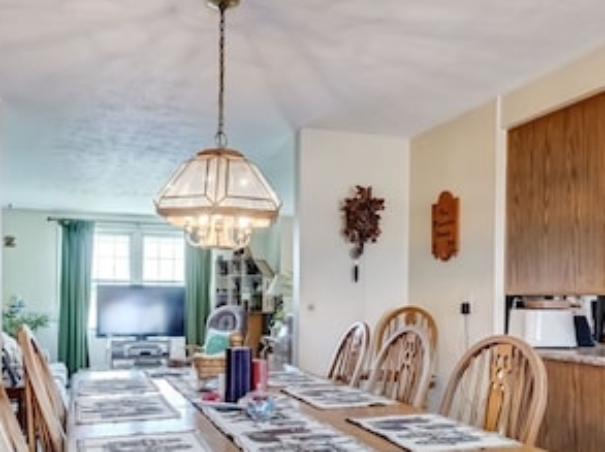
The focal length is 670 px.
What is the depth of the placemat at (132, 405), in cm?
237.7
